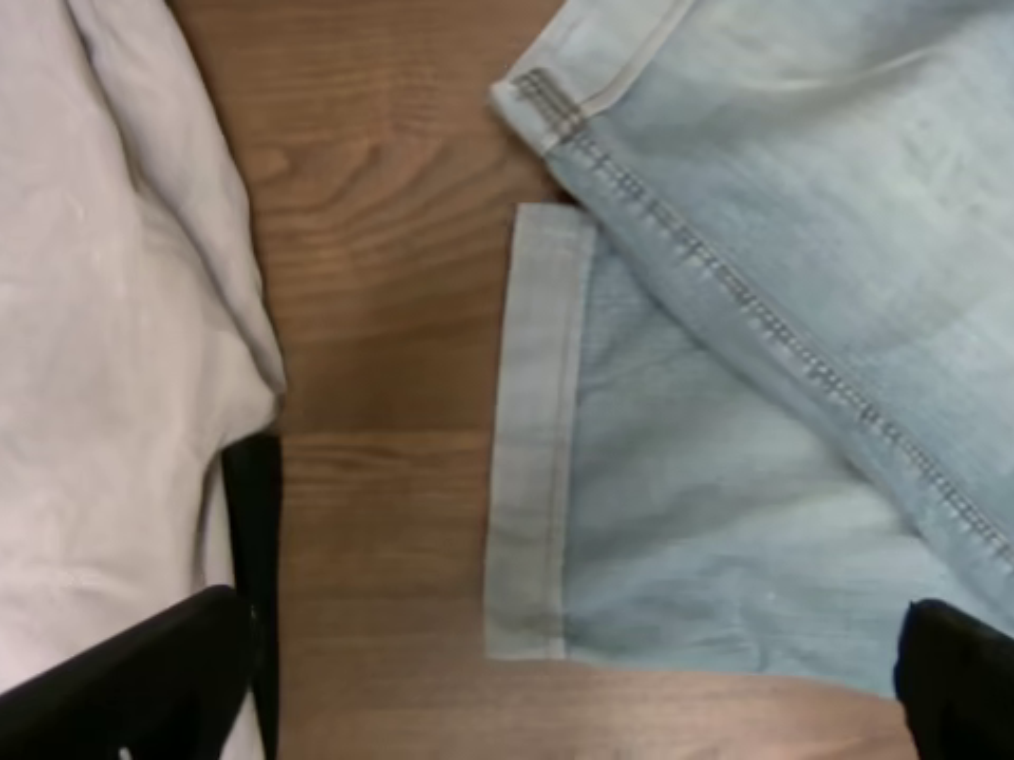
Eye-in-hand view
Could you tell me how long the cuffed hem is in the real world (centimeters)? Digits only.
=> 20.6
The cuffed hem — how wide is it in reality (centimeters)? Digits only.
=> 3.4
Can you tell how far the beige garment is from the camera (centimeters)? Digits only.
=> 26.0
